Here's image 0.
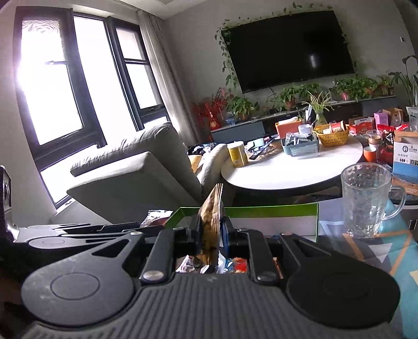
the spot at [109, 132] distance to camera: 159.3 cm
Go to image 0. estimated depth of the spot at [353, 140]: 80.1 cm
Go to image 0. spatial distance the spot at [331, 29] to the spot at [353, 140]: 202.7 cm
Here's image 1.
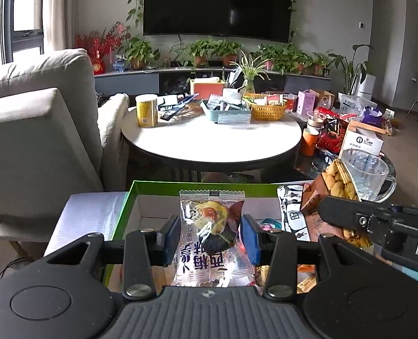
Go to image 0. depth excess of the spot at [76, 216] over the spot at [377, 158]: 41.8 cm
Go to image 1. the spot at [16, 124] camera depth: 34.6 cm
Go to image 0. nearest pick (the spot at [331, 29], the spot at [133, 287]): the spot at [133, 287]
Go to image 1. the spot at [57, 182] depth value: 54.9 cm
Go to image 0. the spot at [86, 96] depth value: 129.3 cm
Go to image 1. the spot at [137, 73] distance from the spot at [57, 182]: 185.5 cm
